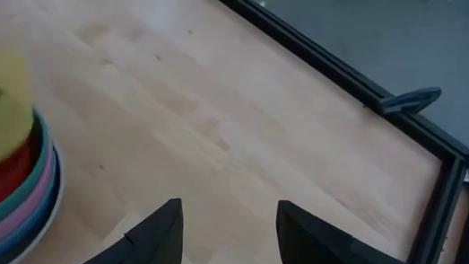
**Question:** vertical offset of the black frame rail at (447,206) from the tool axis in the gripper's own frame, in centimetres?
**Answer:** down: 13.5

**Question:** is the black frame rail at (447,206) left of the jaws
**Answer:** no

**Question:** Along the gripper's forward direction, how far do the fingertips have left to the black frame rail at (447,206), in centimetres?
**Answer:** 24.5

